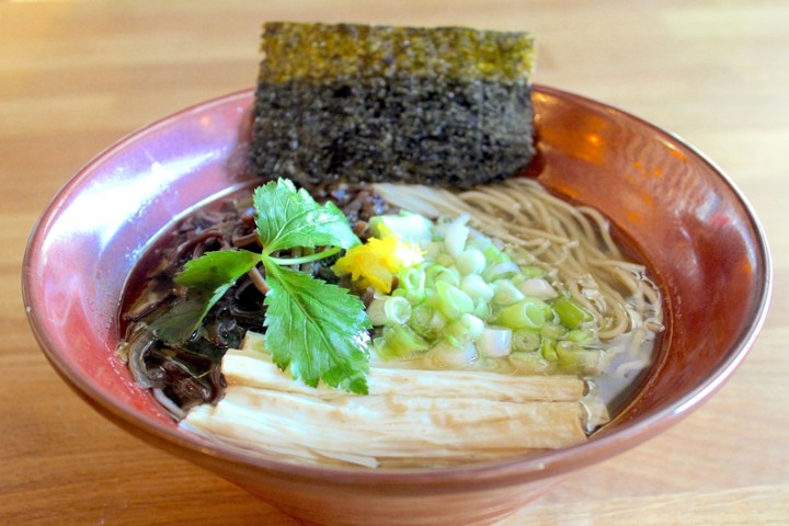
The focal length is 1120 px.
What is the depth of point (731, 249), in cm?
30.9
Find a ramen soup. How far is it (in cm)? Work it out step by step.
Position in the image: (391, 322)
Opposite edges: (124, 322), (659, 322)
Size in pixels = 659 - 124 = 535 px
Physical size ≈ 15.3 cm
Depth = focal length × physical size / size in pixels = 1120 × 15.3 / 535 = 32.0 cm
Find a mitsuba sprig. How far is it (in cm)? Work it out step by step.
Position in the image: (289, 293)
Opposite edges: (248, 251), (366, 391)
Size in pixels = √((366 - 248)² + (391 - 251)²) = 183 px
Physical size ≈ 5.0 cm
Depth = focal length × physical size / size in pixels = 1120 × 5.0 / 183 = 30.6 cm
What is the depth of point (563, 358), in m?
0.321
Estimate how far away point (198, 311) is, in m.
0.313
